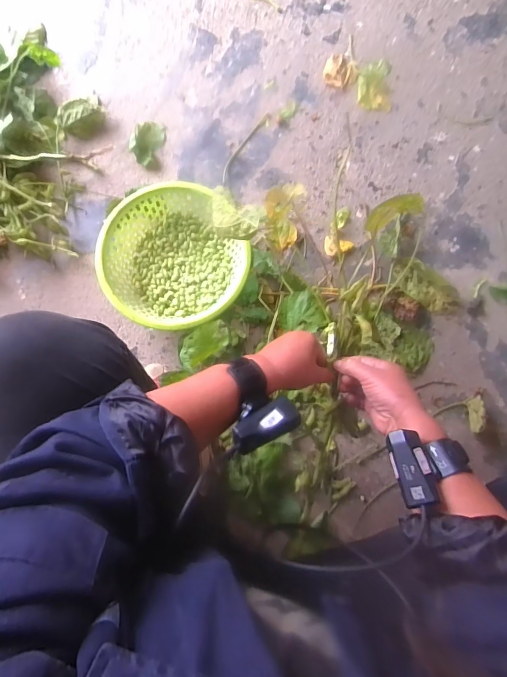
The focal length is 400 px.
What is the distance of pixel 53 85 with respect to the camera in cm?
86.5

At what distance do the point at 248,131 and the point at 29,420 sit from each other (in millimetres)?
764

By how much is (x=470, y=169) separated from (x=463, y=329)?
14.36 inches

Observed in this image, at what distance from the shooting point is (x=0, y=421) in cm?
36.1

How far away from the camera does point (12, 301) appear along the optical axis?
0.80 meters

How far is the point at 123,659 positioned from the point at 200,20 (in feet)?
3.81

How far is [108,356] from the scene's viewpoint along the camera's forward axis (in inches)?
16.62

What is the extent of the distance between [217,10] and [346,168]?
1.677ft

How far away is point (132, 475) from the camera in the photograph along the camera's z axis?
0.33 meters

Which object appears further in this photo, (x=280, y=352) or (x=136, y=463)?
(x=280, y=352)

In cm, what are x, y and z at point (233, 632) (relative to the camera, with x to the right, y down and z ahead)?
(-1.3, 17.9, 25.4)

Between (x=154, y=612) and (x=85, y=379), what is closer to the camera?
(x=154, y=612)

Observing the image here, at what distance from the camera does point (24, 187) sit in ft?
2.59

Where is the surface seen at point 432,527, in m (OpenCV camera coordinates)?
(0.164, 0.172, 0.381)

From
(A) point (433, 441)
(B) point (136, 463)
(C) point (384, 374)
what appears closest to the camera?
(B) point (136, 463)

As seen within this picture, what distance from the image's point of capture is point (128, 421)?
345 millimetres

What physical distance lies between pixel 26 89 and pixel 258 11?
1.890 ft

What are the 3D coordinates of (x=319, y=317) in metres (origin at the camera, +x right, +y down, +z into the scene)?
(0.094, -0.032, 0.566)

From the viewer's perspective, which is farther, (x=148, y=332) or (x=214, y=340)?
(x=148, y=332)

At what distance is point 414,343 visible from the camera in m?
0.81

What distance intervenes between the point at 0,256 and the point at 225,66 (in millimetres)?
662

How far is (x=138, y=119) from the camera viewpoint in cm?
87.1

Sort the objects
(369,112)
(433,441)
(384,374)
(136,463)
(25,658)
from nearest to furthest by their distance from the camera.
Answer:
(25,658), (136,463), (433,441), (384,374), (369,112)
